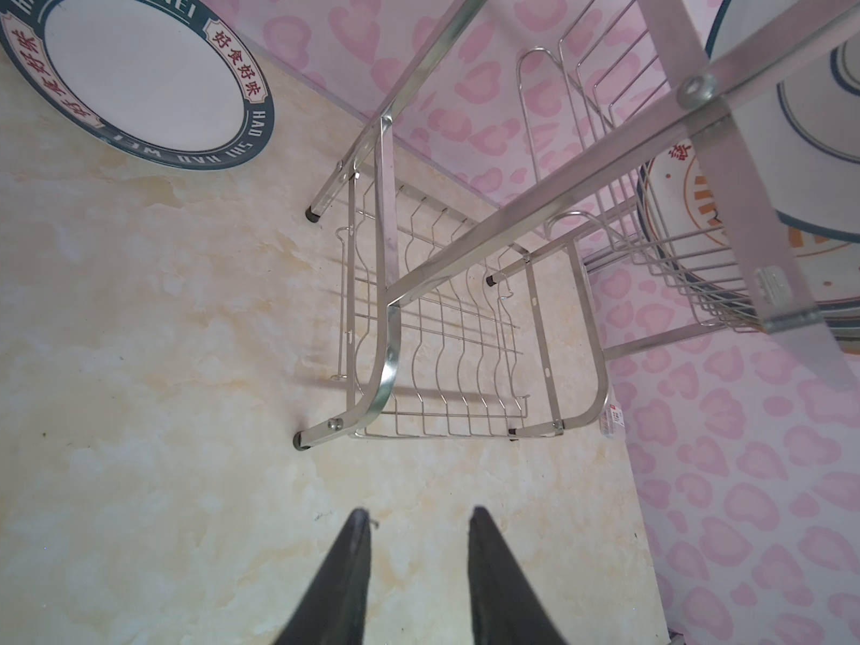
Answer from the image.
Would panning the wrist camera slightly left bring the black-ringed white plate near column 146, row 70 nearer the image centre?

yes

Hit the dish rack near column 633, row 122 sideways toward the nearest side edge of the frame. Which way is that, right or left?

right

